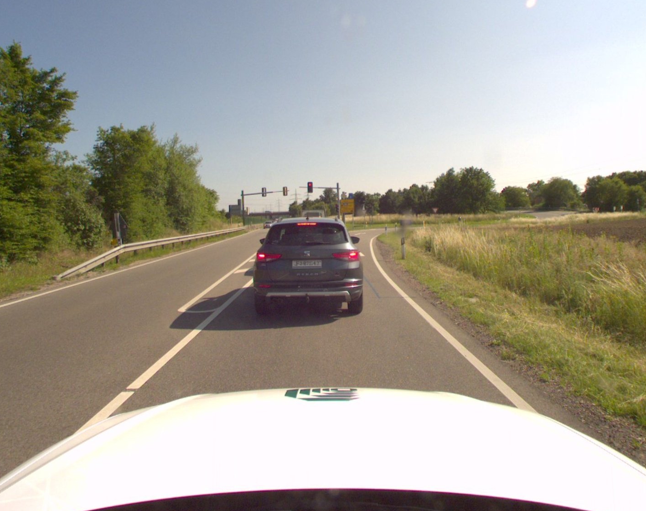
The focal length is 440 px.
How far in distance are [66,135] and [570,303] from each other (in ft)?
58.3

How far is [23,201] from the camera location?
1511 centimetres

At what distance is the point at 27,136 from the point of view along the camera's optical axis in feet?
50.8

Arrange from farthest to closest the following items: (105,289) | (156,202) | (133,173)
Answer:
(156,202), (133,173), (105,289)

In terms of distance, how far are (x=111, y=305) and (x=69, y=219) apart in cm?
1364

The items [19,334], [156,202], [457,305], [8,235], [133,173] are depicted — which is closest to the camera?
[19,334]

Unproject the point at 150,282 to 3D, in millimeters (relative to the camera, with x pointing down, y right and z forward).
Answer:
(664, -4550, 11587)

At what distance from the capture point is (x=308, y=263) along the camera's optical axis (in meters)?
6.90

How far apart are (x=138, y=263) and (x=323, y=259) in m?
12.8

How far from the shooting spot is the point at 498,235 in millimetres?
17359

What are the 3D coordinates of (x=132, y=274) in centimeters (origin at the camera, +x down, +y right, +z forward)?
(54, -574, 1328)

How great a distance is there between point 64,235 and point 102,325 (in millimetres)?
13878

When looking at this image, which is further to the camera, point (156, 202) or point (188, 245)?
point (156, 202)

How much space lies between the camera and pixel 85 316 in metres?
7.44

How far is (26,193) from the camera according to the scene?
15125 mm

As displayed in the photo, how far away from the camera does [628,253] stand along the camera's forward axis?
9.11 m

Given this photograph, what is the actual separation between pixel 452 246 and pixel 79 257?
49.9 feet

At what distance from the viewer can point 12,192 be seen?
44.6 feet

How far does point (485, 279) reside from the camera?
38.5ft

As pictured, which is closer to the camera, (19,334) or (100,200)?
(19,334)

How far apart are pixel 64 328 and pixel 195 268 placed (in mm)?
8550

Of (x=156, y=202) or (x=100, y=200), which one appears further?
(x=156, y=202)

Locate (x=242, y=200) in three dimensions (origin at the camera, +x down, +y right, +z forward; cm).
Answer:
(-764, -1133, 6076)
